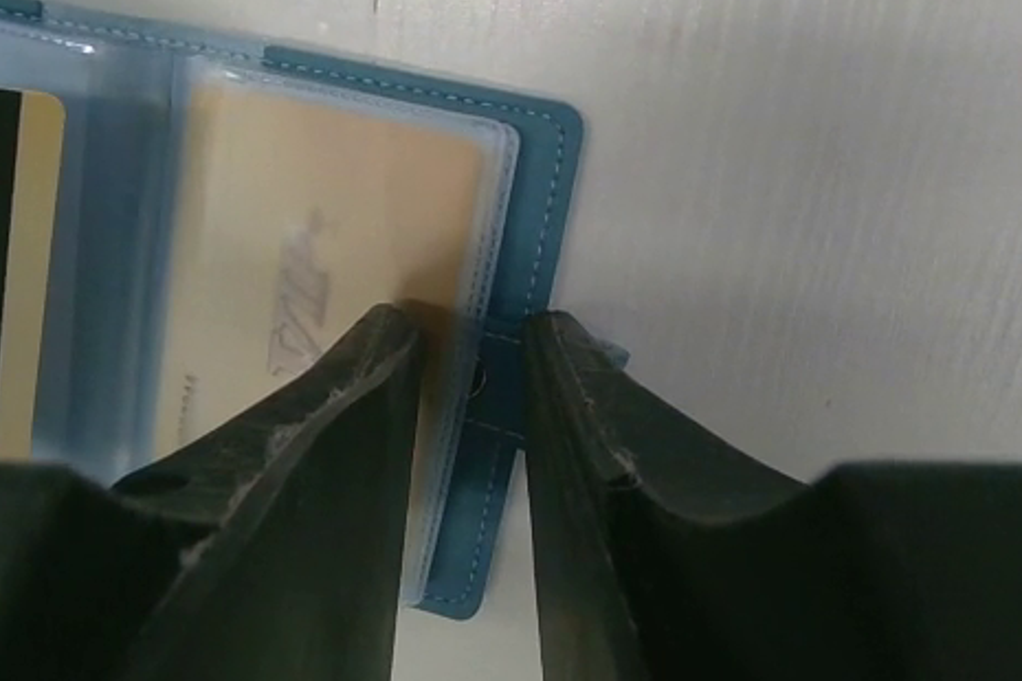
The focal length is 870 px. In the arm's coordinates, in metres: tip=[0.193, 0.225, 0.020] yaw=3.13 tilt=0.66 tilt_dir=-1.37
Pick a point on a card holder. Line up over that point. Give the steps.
Card holder: at (482, 442)
Going straight down, the gripper lands at: (476, 318)
Error right in the picture ~ 0.001 m
Error up in the picture ~ -0.025 m
Picture right, in the arm's axes = (cos(yaw), sin(yaw)) = (cos(3.13), sin(3.13)) = (-1.000, 0.012)
Picture up, in the arm's axes = (-sin(yaw), cos(yaw)) = (-0.012, -1.000)
Move = error right * picture right + error up * picture up = 0.001 * (-1.000, 0.012) + (-0.025) * (-0.012, -1.000) = (-0.001, 0.025) m
Target = tip + move = (0.193, 0.225) + (-0.001, 0.025) = (0.192, 0.250) m
Distance to move = sqrt((-0.001)**2 + 0.025**2) = 0.025 m
Lined up before moving (within 0.02 m)? 0.025 >= 0.02, so no
